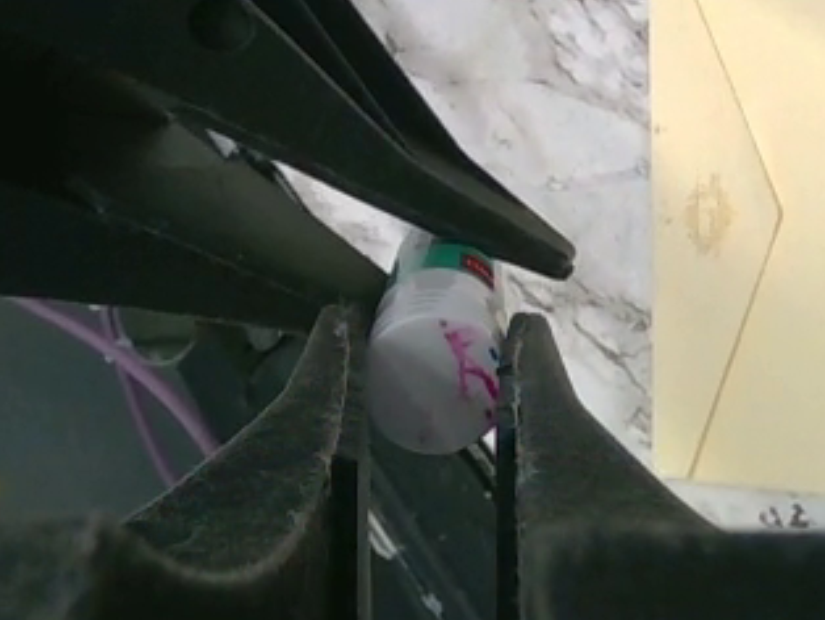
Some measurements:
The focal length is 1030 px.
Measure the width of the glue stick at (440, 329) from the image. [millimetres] 17
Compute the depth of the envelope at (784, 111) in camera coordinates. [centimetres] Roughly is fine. 42
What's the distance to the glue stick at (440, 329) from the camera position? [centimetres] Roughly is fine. 13
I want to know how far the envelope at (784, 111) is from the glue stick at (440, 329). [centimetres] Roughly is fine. 32
